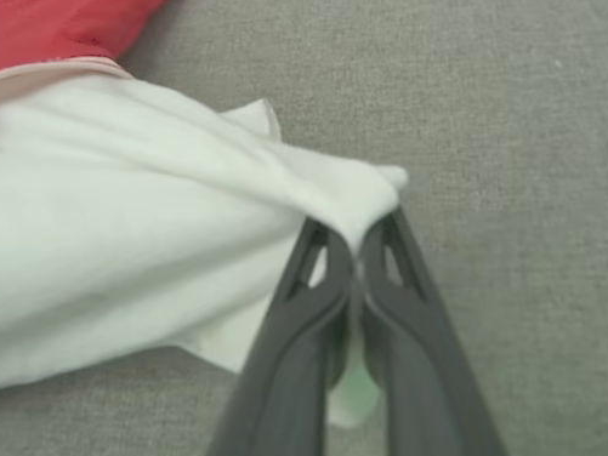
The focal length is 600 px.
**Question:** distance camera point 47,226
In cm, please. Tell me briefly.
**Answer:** It's roughly 12.6 centimetres from the lens.

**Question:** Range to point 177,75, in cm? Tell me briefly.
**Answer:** Depth: 23.2 centimetres.

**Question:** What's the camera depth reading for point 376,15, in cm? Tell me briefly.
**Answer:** That's 23.6 centimetres.

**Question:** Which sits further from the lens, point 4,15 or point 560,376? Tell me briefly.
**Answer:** Farther: point 4,15

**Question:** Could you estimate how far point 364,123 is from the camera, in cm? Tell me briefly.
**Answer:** It's roughly 19.9 centimetres from the lens.

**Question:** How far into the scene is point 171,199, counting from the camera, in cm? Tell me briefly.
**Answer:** About 12.1 centimetres.

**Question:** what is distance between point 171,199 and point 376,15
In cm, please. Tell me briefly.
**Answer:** 15.2 centimetres or so.

